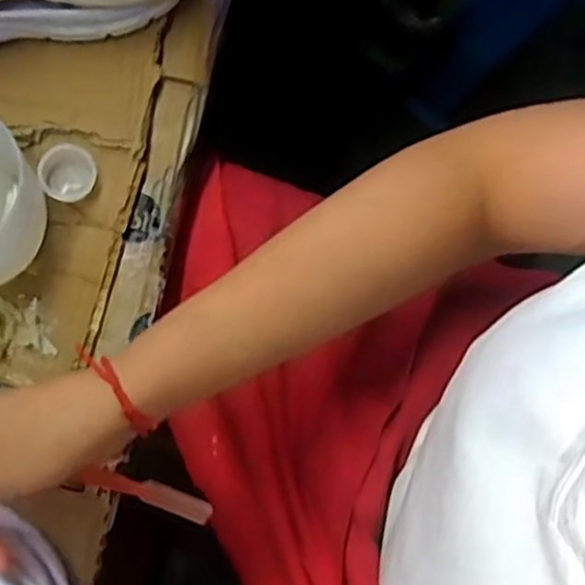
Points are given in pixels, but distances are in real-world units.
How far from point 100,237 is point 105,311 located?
0.156 feet

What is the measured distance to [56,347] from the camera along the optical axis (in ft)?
1.42

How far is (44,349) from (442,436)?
24.3 centimetres

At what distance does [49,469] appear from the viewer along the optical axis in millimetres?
314

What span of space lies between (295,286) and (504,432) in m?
0.11

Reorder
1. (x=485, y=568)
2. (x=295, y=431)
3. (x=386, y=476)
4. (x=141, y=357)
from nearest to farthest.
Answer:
1. (x=485, y=568)
2. (x=141, y=357)
3. (x=386, y=476)
4. (x=295, y=431)

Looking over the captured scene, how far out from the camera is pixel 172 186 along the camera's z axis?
1.574ft

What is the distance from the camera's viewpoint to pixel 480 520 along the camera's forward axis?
11.12 inches

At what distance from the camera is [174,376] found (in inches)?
13.03

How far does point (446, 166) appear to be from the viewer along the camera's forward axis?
350 mm

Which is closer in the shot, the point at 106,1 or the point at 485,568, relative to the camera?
the point at 485,568

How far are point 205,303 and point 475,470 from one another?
0.14 metres

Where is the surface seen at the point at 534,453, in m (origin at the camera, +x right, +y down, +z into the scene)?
(0.082, 0.057, 0.276)

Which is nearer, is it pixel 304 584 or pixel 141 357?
pixel 141 357

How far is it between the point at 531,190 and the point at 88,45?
296 mm

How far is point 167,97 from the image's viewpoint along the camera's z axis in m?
0.49

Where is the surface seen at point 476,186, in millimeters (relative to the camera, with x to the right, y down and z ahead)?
(78, -46, 343)

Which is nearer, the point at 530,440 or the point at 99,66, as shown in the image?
the point at 530,440

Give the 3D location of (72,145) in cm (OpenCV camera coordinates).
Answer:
(-14.0, -9.3, 44.8)

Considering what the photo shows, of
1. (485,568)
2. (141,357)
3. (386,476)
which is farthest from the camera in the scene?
(386,476)

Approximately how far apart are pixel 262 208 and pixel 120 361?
0.21 m

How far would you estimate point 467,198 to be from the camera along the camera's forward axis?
1.131 ft

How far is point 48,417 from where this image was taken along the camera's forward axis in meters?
0.31
